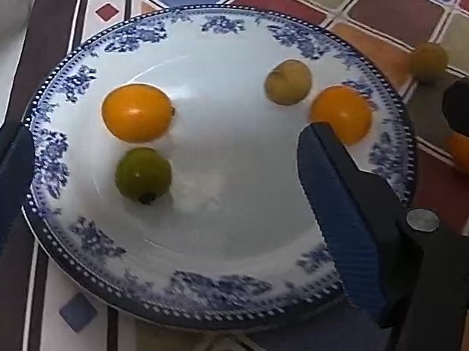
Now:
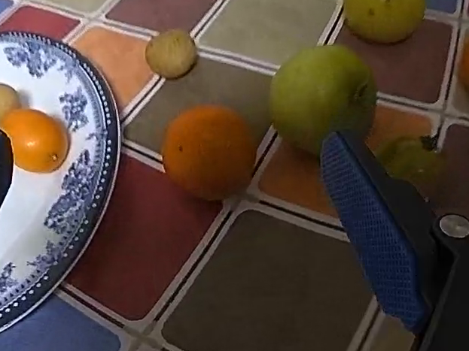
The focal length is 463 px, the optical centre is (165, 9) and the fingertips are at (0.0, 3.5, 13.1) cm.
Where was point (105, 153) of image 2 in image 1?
[405, 136]
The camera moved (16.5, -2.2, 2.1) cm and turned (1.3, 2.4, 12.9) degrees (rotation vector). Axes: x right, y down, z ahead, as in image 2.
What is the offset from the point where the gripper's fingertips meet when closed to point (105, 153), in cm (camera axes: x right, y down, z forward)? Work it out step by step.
In image 1: (405, 136)
Lens distortion: too large to triangulate
Estimated depth ≈ 20.9 cm
Right of the camera ≈ -2.8 cm
Down from the camera ≈ 6.8 cm
Offset = (right, down, depth) - fingertips = (-2.8, 6.8, 20.9) - (0.0, 3.5, 13.1) = (-2.8, 3.3, 7.8) cm
Would the fingertips close on that exact spot? no
